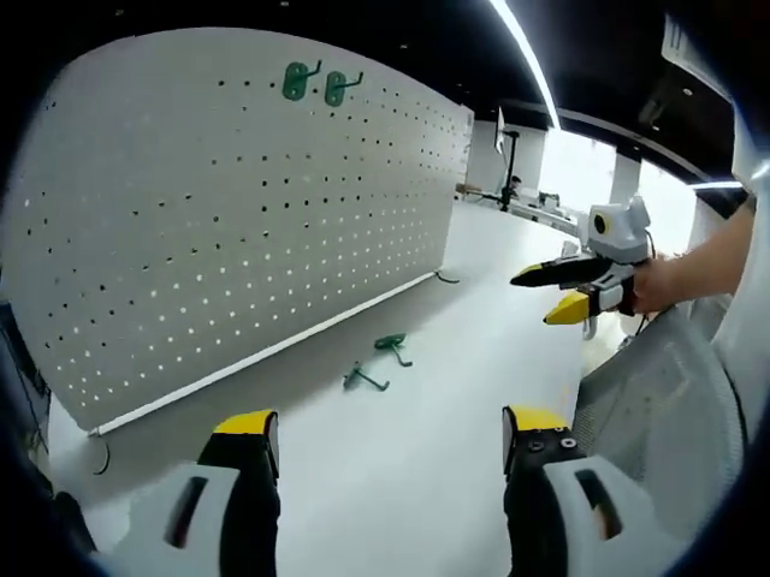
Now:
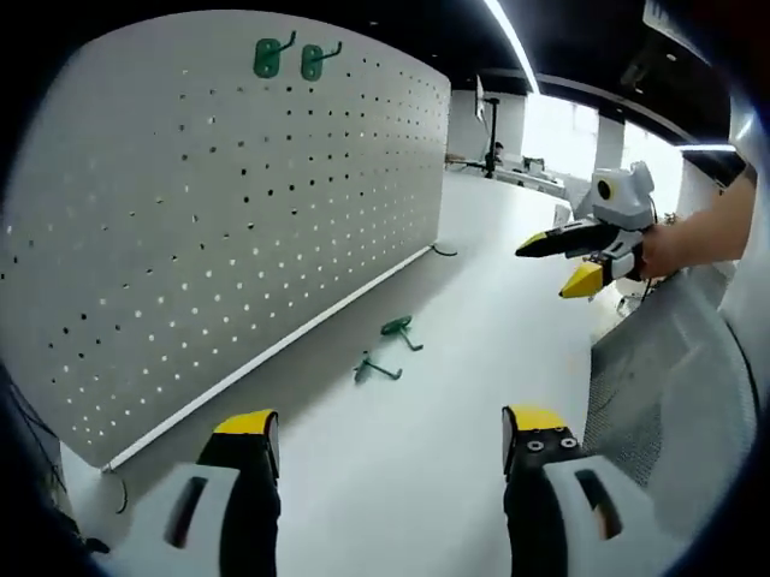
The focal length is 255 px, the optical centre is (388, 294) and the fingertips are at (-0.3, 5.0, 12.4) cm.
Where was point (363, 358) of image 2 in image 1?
[354, 367]
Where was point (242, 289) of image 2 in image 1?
[251, 288]
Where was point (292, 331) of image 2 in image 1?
[291, 335]
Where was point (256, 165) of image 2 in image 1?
[276, 179]
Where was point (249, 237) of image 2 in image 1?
[263, 243]
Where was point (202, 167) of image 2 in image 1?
[226, 174]
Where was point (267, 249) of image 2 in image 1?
[278, 256]
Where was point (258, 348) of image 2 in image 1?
[257, 345]
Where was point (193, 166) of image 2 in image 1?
[218, 172]
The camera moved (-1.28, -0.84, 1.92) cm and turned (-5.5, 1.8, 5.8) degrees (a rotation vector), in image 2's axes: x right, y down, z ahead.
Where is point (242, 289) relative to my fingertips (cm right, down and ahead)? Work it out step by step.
Same point in image 1: (251, 288)
Lens distortion: too large to triangulate
Depth ≈ 22.0 cm
Right of the camera ≈ -14.2 cm
Down from the camera ≈ -0.5 cm
Offset = (right, down, depth) − fingertips = (-14.2, -0.5, 22.0) − (-0.3, 5.0, 12.4) = (-13.9, -5.5, 9.6) cm
Between the fingers? no
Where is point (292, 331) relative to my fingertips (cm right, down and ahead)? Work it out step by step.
Same point in image 1: (291, 335)
Lens distortion: too large to triangulate
Depth ≈ 29.7 cm
Right of the camera ≈ -11.7 cm
Down from the camera ≈ 4.5 cm
Offset = (right, down, depth) − fingertips = (-11.7, 4.5, 29.7) − (-0.3, 5.0, 12.4) = (-11.4, -0.5, 17.3) cm
Between the fingers? no
